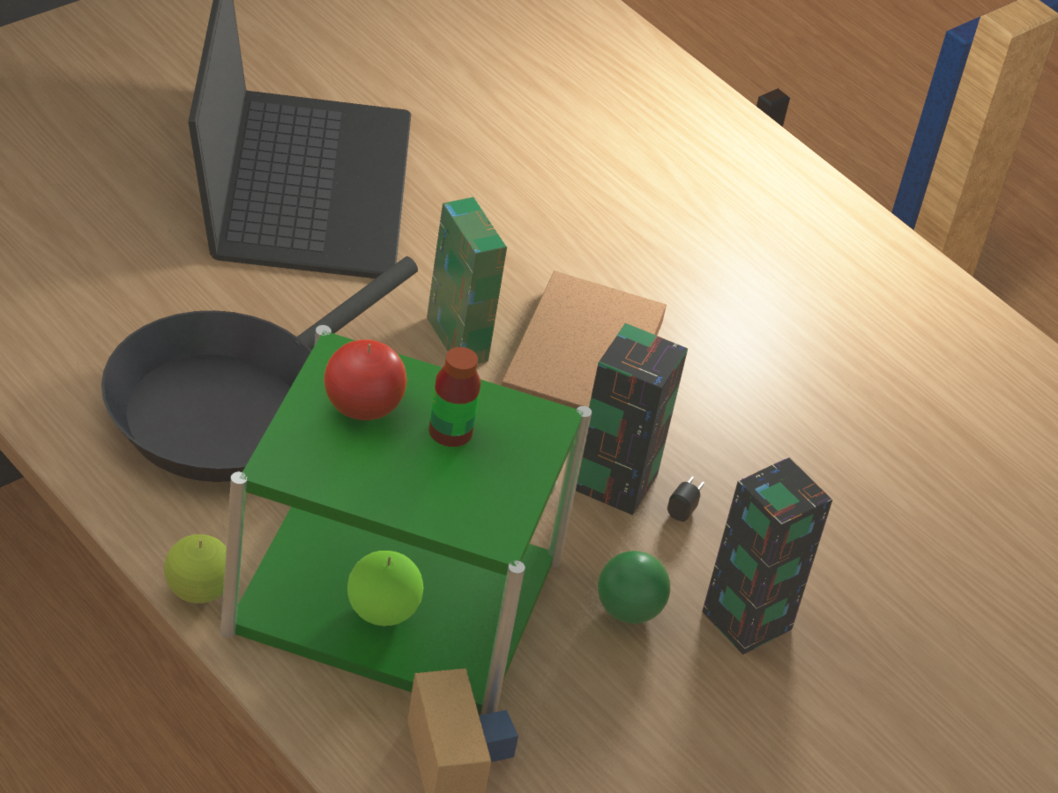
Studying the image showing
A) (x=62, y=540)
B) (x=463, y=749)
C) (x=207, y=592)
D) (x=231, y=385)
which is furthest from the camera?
(x=62, y=540)

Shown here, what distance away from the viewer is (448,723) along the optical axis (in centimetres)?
231.3

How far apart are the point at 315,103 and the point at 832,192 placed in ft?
2.13

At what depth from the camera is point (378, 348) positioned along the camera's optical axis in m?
2.35

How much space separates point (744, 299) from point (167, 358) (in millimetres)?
682

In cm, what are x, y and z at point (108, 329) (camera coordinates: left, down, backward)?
(46.2, -7.3, -273.9)

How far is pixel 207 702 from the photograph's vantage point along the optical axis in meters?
3.43

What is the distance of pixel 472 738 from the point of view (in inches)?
90.71

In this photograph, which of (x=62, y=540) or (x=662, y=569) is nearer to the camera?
(x=662, y=569)

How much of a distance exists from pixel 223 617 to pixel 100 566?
3.921 ft

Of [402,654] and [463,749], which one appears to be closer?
[463,749]

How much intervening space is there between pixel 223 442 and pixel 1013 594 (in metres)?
0.85

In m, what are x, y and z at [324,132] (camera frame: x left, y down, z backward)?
(0.248, -0.320, -3.018)

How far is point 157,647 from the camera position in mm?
3488

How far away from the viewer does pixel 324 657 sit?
2.44m

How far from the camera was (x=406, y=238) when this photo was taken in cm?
291.5

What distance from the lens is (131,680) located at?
3440mm

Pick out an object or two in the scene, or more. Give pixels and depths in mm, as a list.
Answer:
- box (448, 733): 2305 mm
- ball (634, 587): 2480 mm
